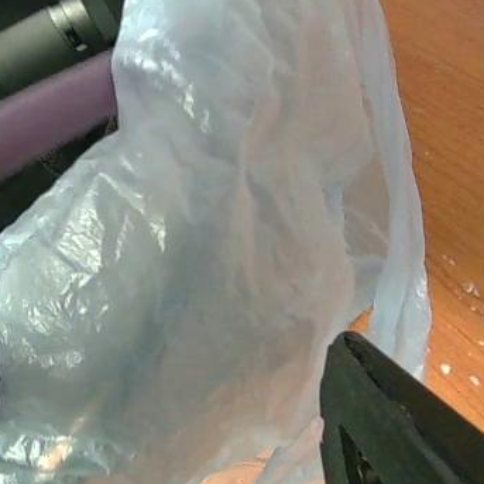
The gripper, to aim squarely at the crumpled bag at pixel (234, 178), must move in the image up.
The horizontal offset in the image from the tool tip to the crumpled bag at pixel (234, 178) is 12mm to the right.
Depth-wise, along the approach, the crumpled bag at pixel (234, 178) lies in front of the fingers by 25mm.
